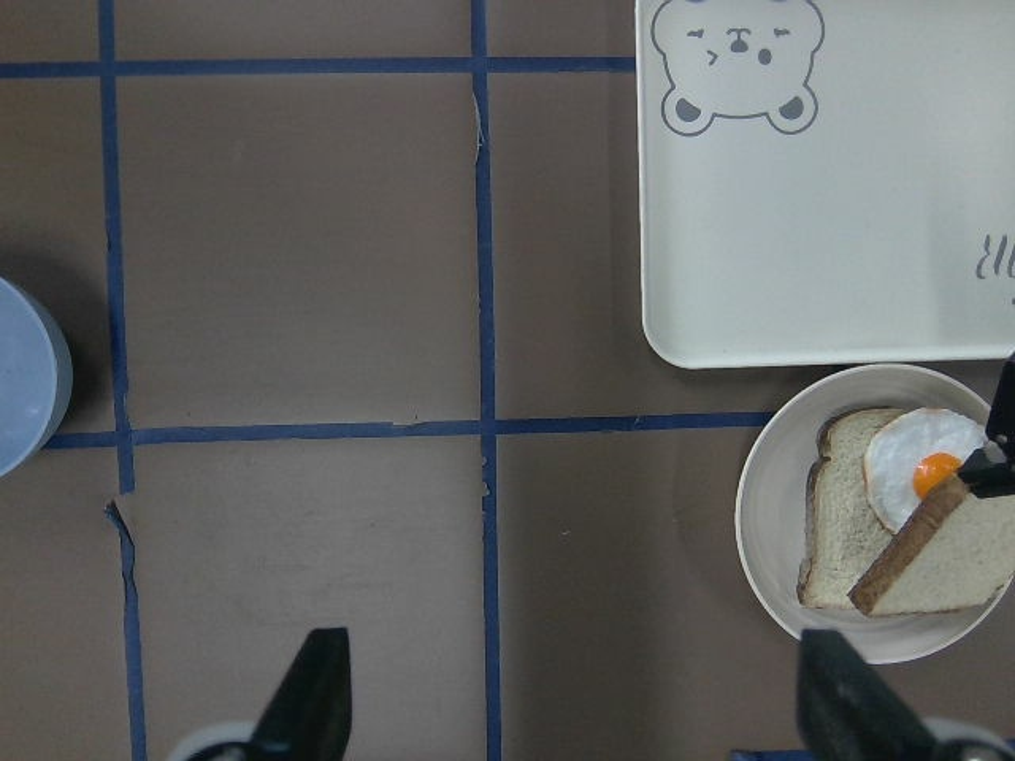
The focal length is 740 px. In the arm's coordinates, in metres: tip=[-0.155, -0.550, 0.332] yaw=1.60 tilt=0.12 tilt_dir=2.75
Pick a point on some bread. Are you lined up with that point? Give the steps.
Bread: at (847, 535)
Going straight down, the gripper lands at: (511, 465)
Gap right in the image: about 0.222 m
Gap up in the image: about -0.048 m
Image right, in the arm's axes = (cos(yaw), sin(yaw)) = (cos(1.60), sin(1.60)) = (-0.029, 1.000)
Image up, in the arm's axes = (-sin(yaw), cos(yaw)) = (-1.000, -0.029)
Move = gap right * image right + gap up * image up = 0.222 * (-0.029, 1.000) + (-0.048) * (-1.000, -0.029) = (0.042, 0.223) m
New position = tip + move = (-0.155, -0.550) + (0.042, 0.223) = (-0.113, -0.327) m
Distance to move = sqrt(0.042^2 + 0.223^2) = 0.227 m
Lined up (within 0.02 m)? 0.227 >= 0.02, so no
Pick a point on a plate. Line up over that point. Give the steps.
Plate: at (784, 452)
Going straight down, the gripper lands at: (511, 465)
Gap right in the image: about 0.185 m
Gap up in the image: about 0.006 m
Image right, in the arm's axes = (cos(yaw), sin(yaw)) = (cos(1.60), sin(1.60)) = (-0.029, 1.000)
Image up, in the arm's axes = (-sin(yaw), cos(yaw)) = (-1.000, -0.029)
Move = gap right * image right + gap up * image up = 0.185 * (-0.029, 1.000) + 0.006 * (-1.000, -0.029) = (-0.011, 0.185) m
New position = tip + move = (-0.155, -0.550) + (-0.011, 0.185) = (-0.166, -0.365) m
Distance to move = sqrt((-0.011)^2 + 0.185^2) = 0.185 m
Already lined up (within 0.02 m)? 0.185 >= 0.02, so no
